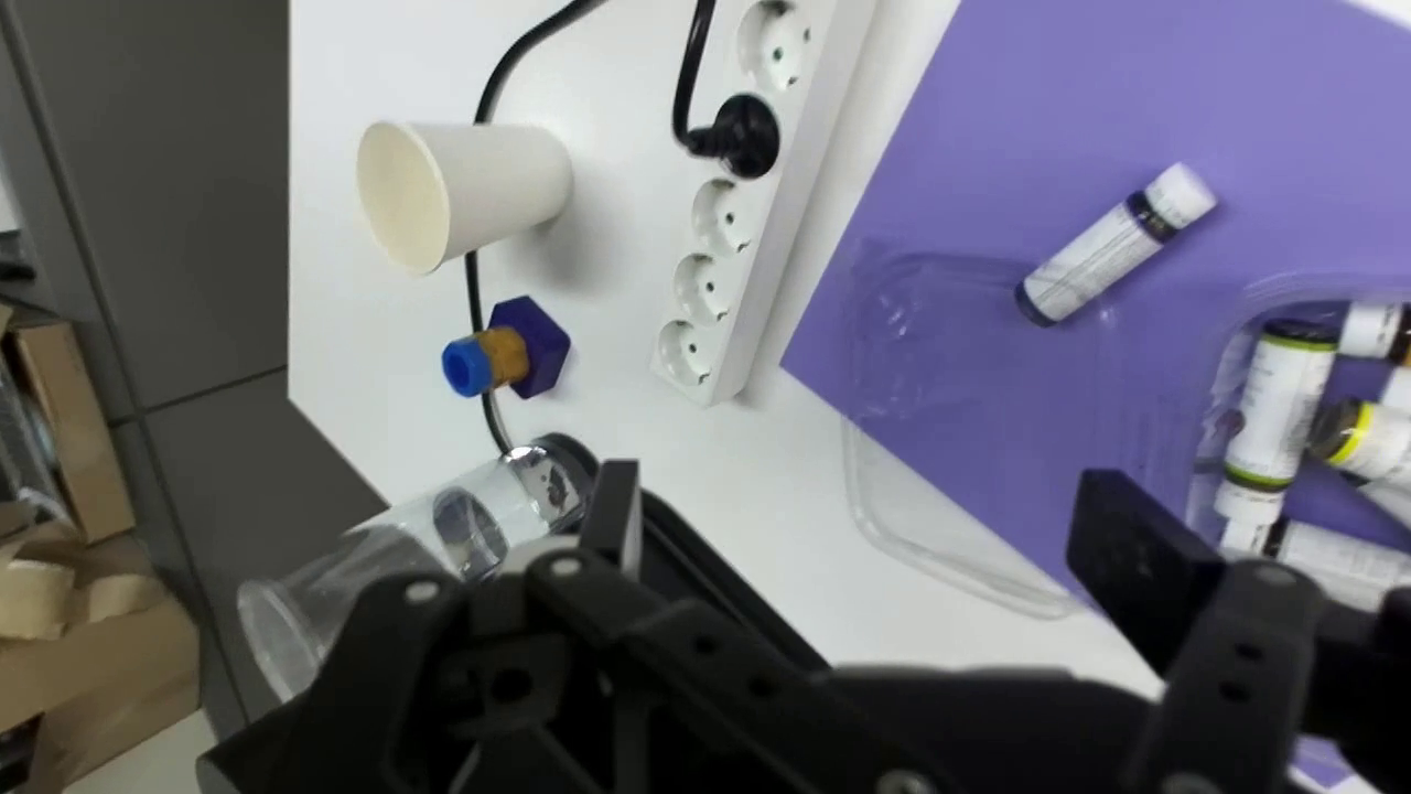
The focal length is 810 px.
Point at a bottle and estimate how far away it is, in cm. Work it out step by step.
Location: (1163, 207)
Opposite edges: (1095, 223), (1130, 271)
Apparent span = sqrt((1130 - 1095)**2 + (271 - 223)**2) = 59 px
Physical span ~ 2.4 cm
Depth = focal length * physical span / apparent span = 810 * 2.4 / 59 = 32.9 cm
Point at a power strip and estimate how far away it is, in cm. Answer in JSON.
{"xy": [786, 45], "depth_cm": 38.4}
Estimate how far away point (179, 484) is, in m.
1.377
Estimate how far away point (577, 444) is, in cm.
62.7
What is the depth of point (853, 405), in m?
0.457
